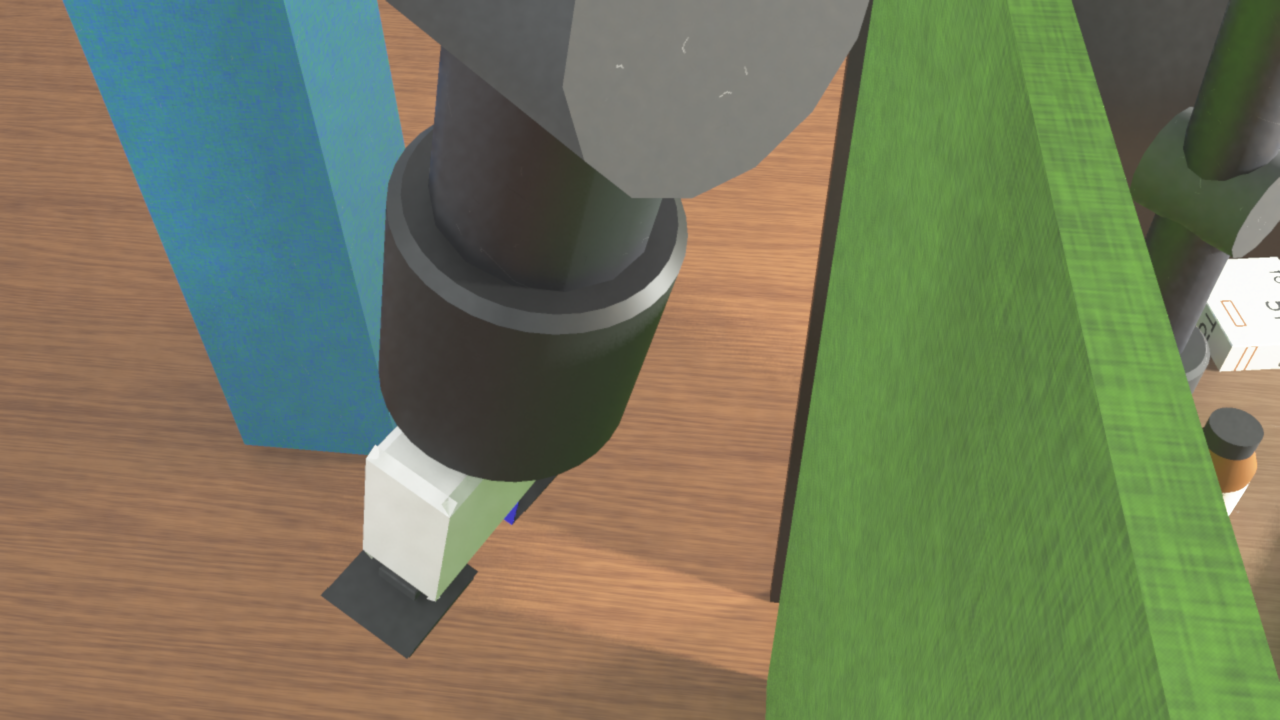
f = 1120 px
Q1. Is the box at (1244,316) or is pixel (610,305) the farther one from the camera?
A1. The box at (1244,316).

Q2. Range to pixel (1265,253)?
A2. 103 centimetres.

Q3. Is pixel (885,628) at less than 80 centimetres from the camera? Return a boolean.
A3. True

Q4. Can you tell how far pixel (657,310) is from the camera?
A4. 25 centimetres.

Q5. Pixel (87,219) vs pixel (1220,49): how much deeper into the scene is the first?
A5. 151 centimetres.

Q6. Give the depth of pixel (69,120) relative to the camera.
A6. 235 centimetres.

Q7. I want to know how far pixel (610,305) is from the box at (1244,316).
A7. 72 centimetres.

